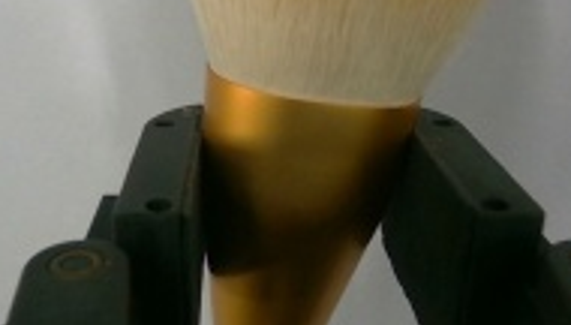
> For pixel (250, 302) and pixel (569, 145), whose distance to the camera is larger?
pixel (569, 145)
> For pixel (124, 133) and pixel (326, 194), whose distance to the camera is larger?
pixel (124, 133)
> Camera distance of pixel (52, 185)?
133 mm
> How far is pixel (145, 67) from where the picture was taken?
128 mm
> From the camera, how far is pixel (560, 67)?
126 mm
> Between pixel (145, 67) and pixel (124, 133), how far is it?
14 mm
